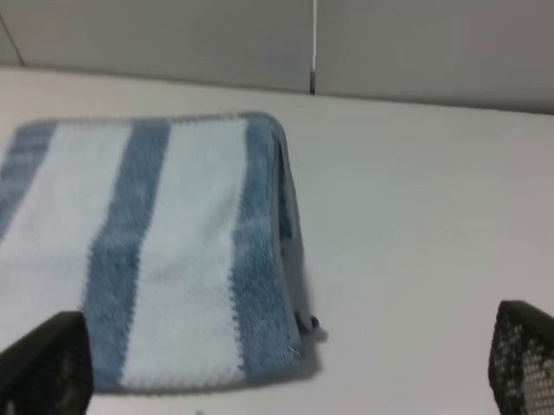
| excess range of pixel (331,15) relative to the towel seen at (164,252) | 8.3 cm |
| camera proximity pixel (171,372) vs pixel (311,88) | pixel (171,372) |
| pixel (421,233) distance to camera | 50.1 cm |
| farther item, pixel (38,240) vs pixel (246,35) | pixel (246,35) |
| pixel (72,183) depth value | 53.6 cm |
| est. distance pixel (38,240) to the towel seen at (164,252) | 12.2 cm |
| true distance pixel (171,372) to pixel (311,88) | 37.8 cm |
